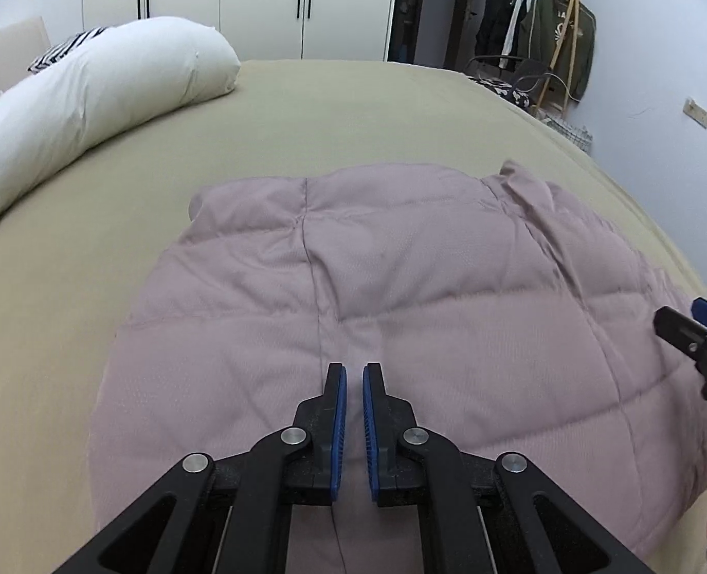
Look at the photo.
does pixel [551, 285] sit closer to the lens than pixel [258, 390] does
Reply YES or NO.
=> NO
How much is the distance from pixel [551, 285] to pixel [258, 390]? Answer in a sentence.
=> A straight line from pixel [551, 285] to pixel [258, 390] would be 7.2 inches long.
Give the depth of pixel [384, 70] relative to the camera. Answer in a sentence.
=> From the viewpoint of this photo, pixel [384, 70] is 33.4 inches away.
